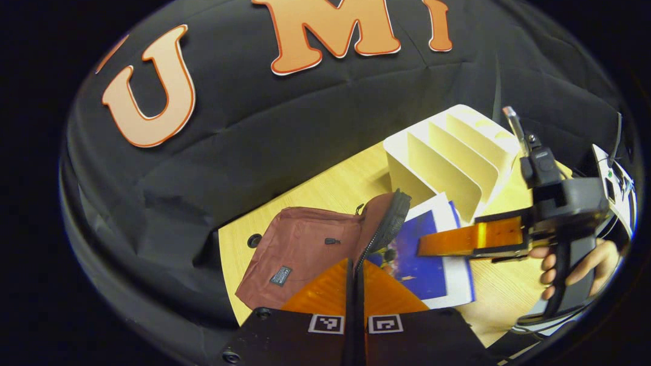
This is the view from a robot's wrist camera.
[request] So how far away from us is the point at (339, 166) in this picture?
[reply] 67.8 cm.
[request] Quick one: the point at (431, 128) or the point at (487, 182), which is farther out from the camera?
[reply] The point at (431, 128).
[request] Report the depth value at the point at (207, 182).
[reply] 46.8 cm.
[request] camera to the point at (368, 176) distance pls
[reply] 60.2 cm.
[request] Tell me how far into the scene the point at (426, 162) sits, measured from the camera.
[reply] 41.0 cm.
